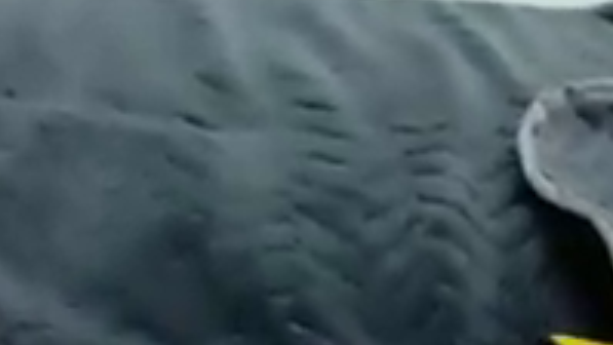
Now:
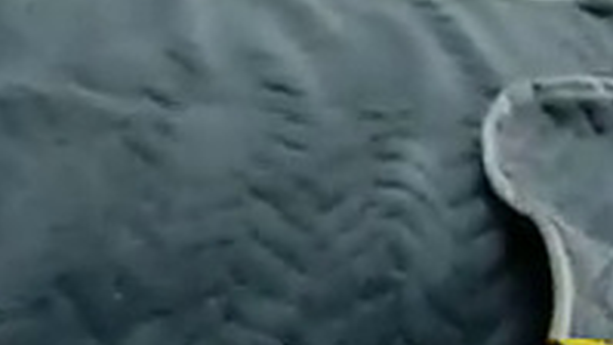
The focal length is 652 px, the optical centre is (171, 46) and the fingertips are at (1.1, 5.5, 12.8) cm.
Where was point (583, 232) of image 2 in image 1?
out of view
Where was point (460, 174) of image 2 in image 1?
[498, 184]
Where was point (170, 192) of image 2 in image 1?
[217, 210]
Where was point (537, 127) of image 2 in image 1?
[572, 131]
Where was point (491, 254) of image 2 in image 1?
[536, 260]
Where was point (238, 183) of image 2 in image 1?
[283, 200]
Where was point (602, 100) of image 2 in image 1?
out of view
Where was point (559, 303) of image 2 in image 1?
out of view
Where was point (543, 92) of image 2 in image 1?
[575, 96]
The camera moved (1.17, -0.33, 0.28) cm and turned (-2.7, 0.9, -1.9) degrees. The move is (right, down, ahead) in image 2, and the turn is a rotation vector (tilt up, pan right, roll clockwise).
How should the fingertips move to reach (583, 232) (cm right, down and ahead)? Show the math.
In image 1: out of view, so can't triangulate
Depth by eye ≈ 17.9 cm
Right of the camera ≈ 13.7 cm
Down from the camera ≈ 6.2 cm
From the fingertips = (right, down, depth) - fingertips = (13.7, 6.2, 17.9) - (1.1, 5.5, 12.8) = (12.6, 0.7, 5.1) cm
Would closing now pinch that exact spot? no
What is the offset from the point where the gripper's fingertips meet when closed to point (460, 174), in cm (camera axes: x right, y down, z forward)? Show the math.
In image 1: (498, 184)
Lens distortion: too large to triangulate
Depth by eye ≈ 22.0 cm
Right of the camera ≈ 10.6 cm
Down from the camera ≈ 4.7 cm
From the fingertips = (right, down, depth) - fingertips = (10.6, 4.7, 22.0) - (1.1, 5.5, 12.8) = (9.5, -0.8, 9.2) cm
Would closing now pinch that exact spot? no
